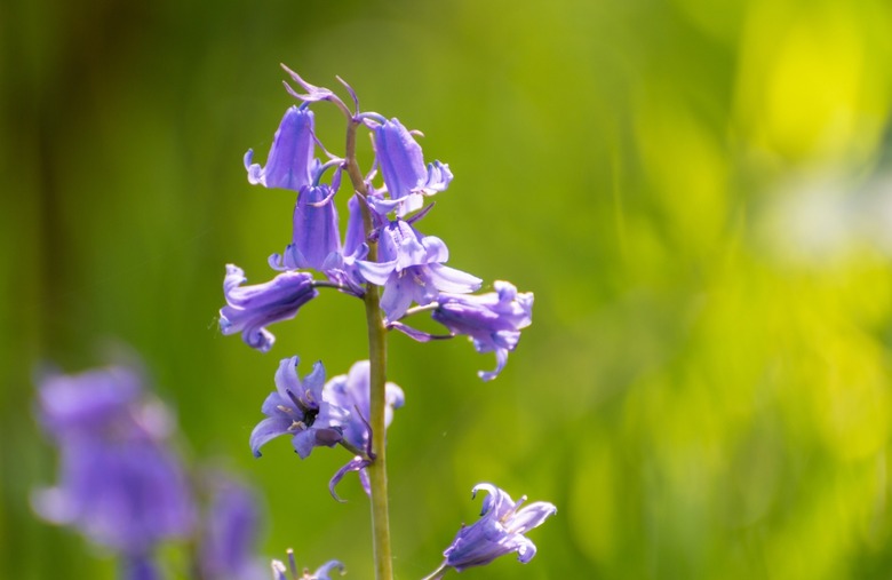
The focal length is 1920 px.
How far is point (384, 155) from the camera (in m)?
0.373
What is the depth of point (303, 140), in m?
0.372
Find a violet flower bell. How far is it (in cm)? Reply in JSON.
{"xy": [412, 269], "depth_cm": 36.4}
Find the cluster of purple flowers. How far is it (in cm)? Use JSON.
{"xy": [348, 256], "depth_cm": 36.6}
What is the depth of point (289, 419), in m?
0.366
